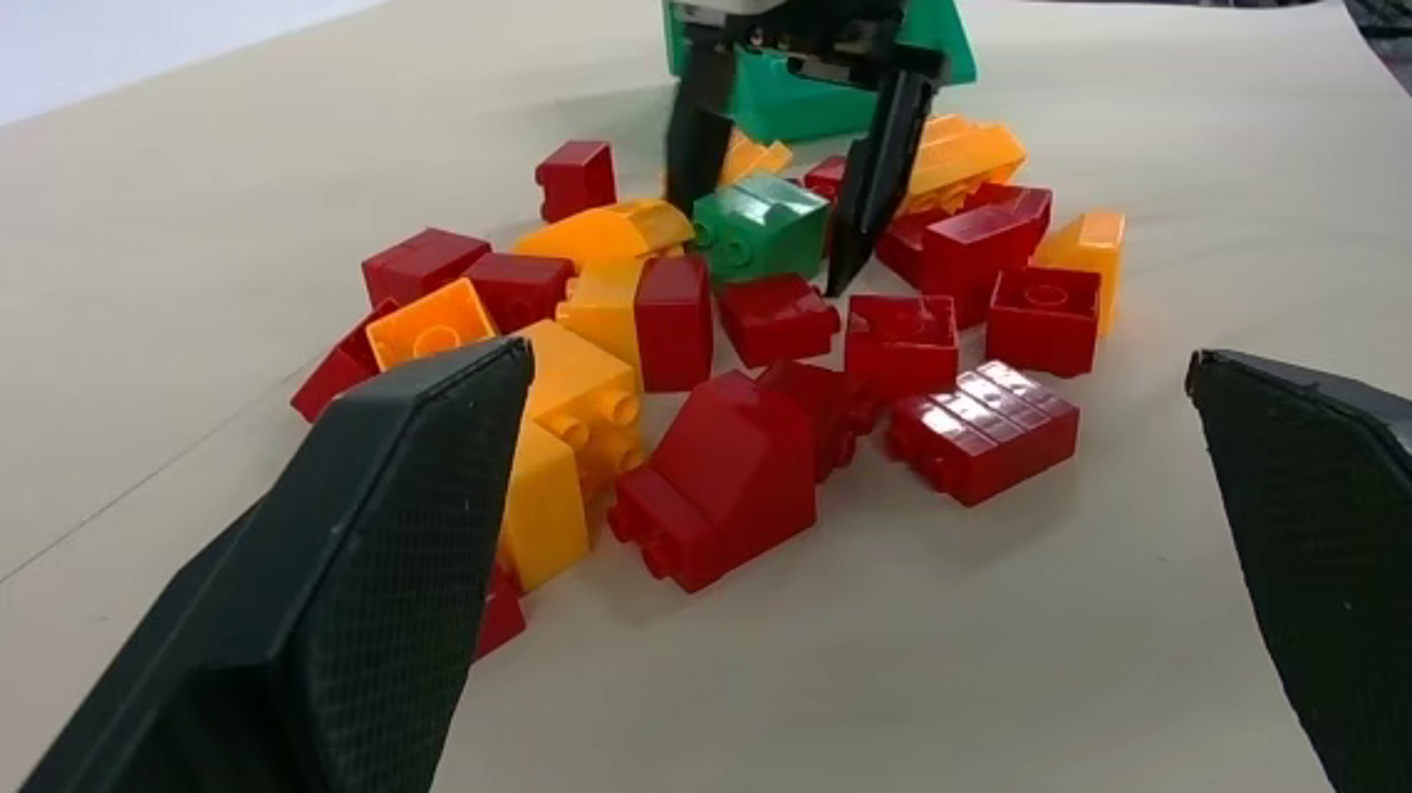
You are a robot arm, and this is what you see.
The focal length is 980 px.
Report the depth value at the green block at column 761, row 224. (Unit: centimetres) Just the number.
30.5
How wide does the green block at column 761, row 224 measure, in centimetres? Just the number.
4.1
